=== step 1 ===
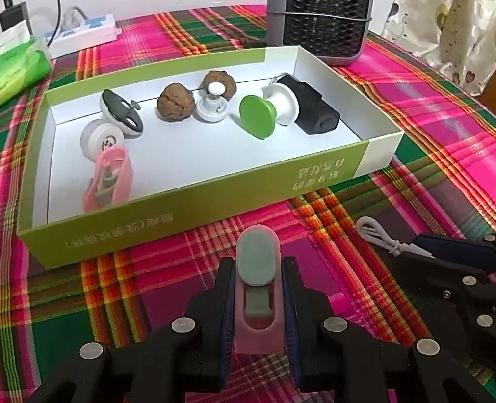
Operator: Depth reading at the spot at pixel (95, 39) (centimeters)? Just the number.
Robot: 33.7
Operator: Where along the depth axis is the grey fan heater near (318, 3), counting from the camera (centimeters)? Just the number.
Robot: 25.3
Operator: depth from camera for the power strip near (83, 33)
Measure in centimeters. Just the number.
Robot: 32.2
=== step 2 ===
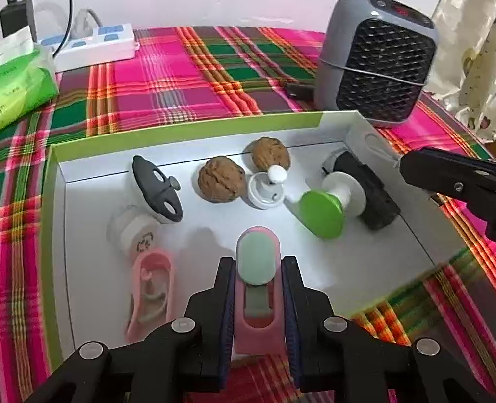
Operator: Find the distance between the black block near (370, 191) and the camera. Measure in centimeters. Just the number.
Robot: 19.9
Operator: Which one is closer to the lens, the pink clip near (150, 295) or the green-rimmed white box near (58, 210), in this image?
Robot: pink clip
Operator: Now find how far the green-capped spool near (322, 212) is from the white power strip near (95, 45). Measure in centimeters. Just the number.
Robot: 31.1
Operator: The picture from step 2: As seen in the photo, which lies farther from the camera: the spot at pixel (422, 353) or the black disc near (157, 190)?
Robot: black disc near (157, 190)
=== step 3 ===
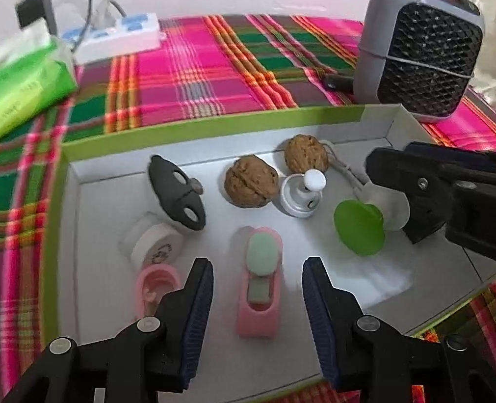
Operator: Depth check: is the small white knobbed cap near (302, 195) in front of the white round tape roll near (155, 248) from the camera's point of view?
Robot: no
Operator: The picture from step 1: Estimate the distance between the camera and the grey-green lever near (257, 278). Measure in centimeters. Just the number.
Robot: 10.6
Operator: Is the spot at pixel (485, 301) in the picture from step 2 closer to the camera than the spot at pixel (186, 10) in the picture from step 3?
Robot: yes
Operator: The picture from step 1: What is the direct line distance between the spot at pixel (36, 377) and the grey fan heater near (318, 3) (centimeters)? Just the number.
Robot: 36.9
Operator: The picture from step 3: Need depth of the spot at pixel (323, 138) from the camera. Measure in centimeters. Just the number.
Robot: 20.8
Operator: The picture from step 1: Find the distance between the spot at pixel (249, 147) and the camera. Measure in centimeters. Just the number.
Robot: 21.2
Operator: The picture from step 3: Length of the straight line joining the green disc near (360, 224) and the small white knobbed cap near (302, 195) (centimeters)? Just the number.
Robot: 3.6
